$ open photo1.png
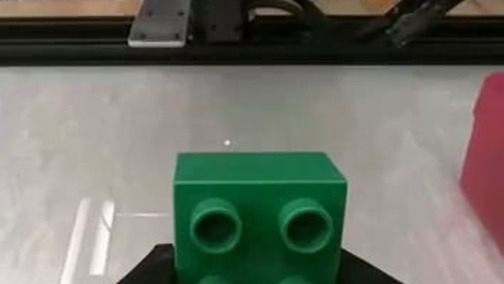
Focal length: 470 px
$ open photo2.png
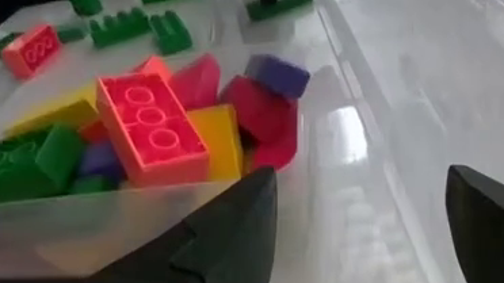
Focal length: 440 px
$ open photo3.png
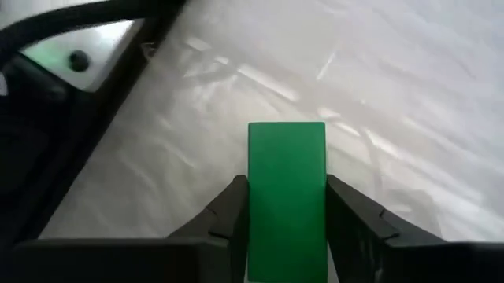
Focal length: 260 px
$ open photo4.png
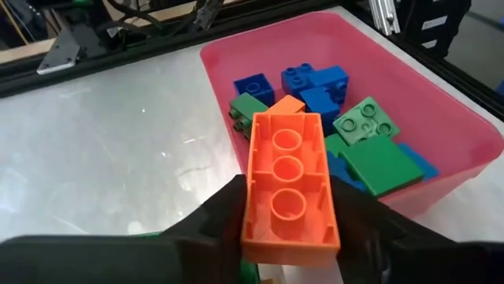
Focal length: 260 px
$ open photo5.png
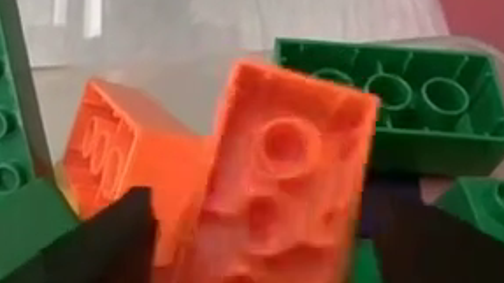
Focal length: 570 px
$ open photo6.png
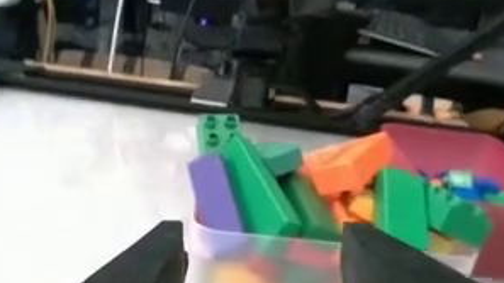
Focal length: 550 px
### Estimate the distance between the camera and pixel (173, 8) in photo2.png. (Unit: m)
Roughly 0.585 m

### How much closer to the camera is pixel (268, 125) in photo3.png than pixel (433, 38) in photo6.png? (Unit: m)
1.029 m

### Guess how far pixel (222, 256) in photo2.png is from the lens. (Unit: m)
Roughly 0.067 m

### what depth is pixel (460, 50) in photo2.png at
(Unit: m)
Roughly 0.363 m

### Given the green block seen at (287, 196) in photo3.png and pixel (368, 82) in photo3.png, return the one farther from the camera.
Pixel (368, 82) in photo3.png

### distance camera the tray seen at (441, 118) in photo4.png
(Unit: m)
Roughly 0.152 m

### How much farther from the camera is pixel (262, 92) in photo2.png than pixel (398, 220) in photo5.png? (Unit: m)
0.140 m

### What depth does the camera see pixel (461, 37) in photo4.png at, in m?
Roughly 1.632 m

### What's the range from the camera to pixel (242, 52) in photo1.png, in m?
Roughly 0.415 m

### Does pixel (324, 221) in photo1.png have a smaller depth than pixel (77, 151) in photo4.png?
Yep

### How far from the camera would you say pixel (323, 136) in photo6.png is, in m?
Roughly 0.743 m

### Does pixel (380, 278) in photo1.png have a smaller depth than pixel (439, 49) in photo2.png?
Yep

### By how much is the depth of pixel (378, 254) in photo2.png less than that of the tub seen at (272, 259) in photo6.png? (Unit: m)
0.120 m

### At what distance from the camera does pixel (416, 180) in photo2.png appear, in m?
Roughly 0.258 m

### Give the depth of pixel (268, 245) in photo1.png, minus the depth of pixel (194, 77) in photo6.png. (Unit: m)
-0.787 m

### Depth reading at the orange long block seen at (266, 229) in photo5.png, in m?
Roughly 0.108 m

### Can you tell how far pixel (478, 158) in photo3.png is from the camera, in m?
Roughly 0.110 m

